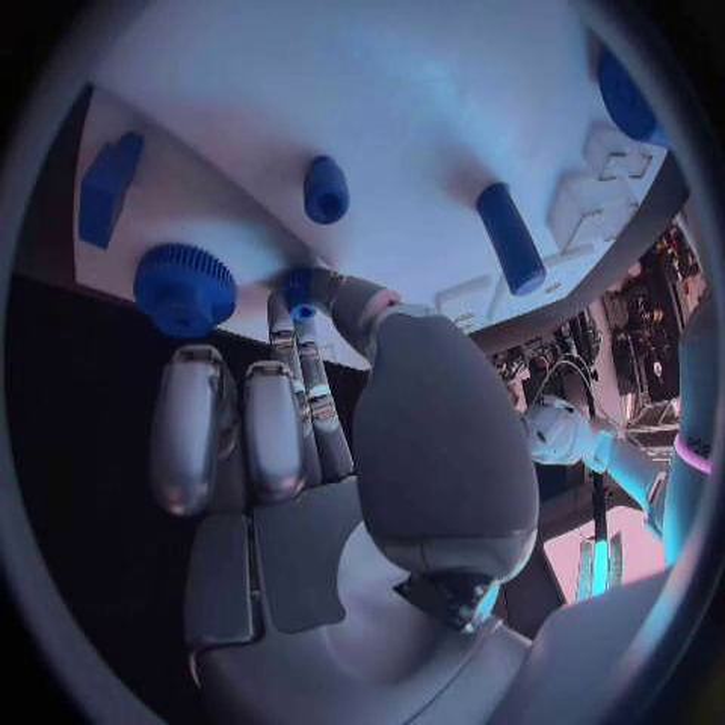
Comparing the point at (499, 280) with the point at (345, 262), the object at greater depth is the point at (499, 280).
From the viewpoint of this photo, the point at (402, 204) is 7cm away.
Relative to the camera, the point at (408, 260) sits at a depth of 11cm.
